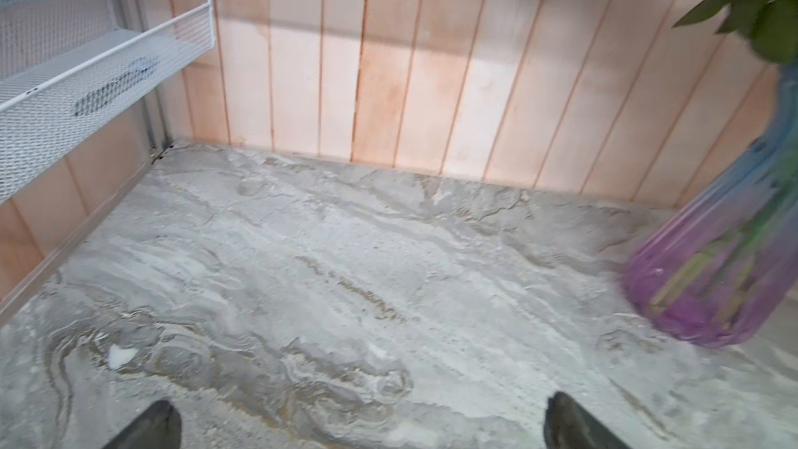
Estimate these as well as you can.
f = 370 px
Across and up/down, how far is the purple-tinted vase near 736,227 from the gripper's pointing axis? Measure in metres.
Right: 0.293 metres, down: 0.060 metres.
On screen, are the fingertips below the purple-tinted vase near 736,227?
Yes.
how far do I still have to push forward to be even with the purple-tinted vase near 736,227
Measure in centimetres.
18.7 centimetres.
